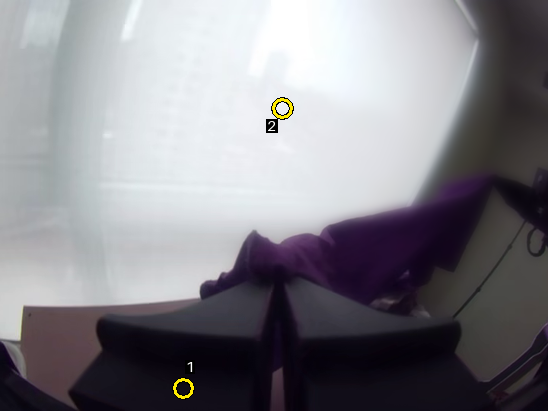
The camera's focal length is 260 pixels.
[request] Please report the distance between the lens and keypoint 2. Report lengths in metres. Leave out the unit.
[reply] 0.609
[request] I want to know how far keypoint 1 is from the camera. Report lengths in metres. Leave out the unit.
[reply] 0.033
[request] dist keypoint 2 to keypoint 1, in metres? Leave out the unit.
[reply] 0.635
